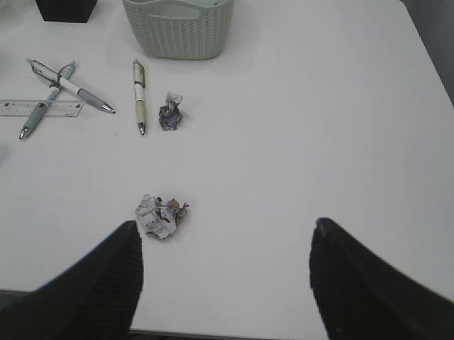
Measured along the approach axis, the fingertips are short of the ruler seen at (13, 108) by 34.8 centimeters.
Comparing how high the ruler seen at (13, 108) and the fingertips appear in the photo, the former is higher.
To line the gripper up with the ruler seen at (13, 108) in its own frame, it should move 26.8 centimeters to the left and 5.8 centimeters down.
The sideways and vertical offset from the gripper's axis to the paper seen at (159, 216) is 6.1 centimeters to the left and 12.2 centimeters down.
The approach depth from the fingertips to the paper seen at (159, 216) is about 18.8 centimeters.
